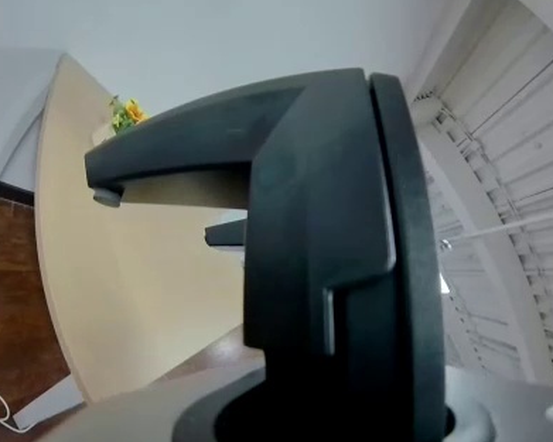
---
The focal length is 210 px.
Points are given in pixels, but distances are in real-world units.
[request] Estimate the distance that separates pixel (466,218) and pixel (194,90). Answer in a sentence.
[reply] It's about 2064 mm.
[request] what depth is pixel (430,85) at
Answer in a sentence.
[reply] That's 1316 mm.
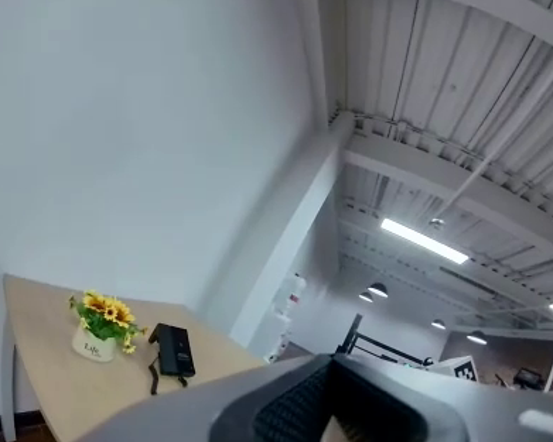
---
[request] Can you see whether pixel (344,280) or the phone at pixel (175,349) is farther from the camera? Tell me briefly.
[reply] Farther: pixel (344,280)
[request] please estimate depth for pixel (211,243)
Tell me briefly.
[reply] Maybe 1214 mm.
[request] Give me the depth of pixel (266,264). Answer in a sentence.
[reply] I'd say 1432 mm.
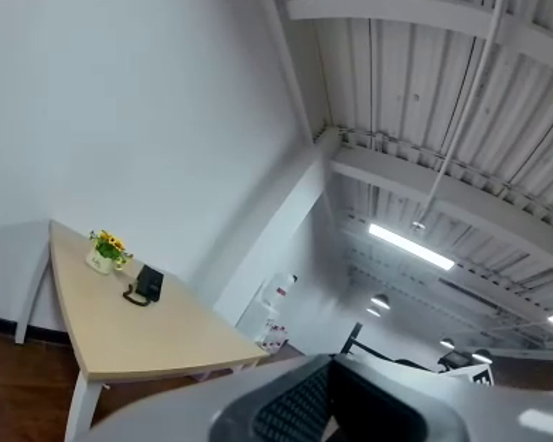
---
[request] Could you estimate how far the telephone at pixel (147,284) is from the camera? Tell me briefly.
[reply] Around 870 mm.
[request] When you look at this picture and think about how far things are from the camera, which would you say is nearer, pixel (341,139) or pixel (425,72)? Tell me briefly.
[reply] Pixel (425,72), I think.
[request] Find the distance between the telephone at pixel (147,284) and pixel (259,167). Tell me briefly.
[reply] Around 1213 mm.
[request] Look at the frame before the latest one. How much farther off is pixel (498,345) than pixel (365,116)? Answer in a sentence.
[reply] Depth difference is 1070 mm.
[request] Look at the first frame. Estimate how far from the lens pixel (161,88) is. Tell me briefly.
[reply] Depth: 766 mm.
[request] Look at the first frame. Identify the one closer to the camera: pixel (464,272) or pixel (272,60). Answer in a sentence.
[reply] Pixel (272,60) is closest.
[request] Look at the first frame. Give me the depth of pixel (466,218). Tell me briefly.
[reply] Approximately 1380 mm.
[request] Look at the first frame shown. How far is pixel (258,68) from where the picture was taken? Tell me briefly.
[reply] Somewhere near 867 mm.
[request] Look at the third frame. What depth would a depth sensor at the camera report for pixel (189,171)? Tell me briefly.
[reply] Maybe 1307 mm.
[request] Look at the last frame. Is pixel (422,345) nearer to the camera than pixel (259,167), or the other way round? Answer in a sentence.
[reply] Pixel (259,167) sits closer.
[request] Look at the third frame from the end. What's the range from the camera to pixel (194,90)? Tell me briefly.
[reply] 848 mm or so.
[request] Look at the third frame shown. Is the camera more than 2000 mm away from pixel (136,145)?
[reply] no
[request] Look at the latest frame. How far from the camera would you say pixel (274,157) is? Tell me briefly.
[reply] About 1839 mm.
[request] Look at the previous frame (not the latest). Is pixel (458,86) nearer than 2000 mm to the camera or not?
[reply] yes
